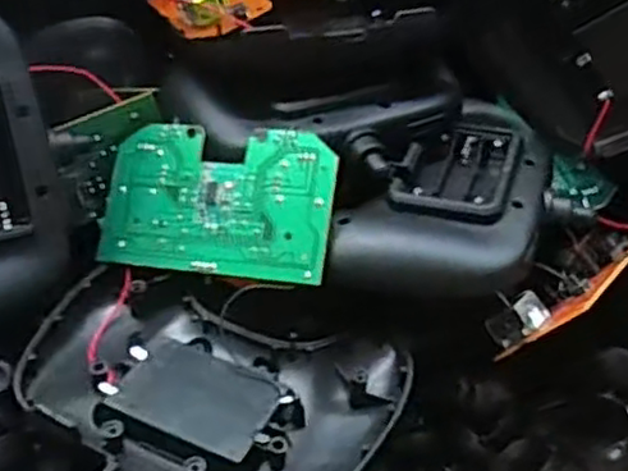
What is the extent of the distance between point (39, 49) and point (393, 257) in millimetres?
168

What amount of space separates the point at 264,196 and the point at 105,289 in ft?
0.24

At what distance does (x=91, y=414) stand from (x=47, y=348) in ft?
0.12

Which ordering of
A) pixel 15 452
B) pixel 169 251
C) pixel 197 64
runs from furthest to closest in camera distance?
pixel 197 64 > pixel 169 251 > pixel 15 452

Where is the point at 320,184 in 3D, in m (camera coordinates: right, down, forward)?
(0.002, -0.018, 0.294)

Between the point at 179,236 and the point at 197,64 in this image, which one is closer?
the point at 179,236

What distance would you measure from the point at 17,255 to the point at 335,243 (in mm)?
113

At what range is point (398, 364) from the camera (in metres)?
0.29

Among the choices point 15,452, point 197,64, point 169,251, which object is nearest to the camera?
point 15,452

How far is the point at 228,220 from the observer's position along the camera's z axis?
1.000 ft

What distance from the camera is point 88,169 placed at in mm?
337

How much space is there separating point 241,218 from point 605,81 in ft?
0.51

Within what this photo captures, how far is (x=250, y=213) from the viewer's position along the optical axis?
303 mm

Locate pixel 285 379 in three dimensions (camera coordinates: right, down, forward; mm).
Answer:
(-10, 50, 292)

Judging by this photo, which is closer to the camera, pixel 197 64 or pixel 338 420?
pixel 338 420

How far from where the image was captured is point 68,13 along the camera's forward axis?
35.7cm

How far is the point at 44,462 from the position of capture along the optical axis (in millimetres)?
281

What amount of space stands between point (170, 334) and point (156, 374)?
0.02m

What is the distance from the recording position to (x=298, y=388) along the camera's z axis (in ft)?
0.95

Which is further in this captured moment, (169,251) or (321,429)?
(169,251)

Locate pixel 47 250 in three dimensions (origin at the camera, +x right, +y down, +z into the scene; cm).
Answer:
(-9.7, 0.5, 30.7)

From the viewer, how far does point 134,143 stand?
0.32 meters

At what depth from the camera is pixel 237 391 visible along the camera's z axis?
0.924 ft
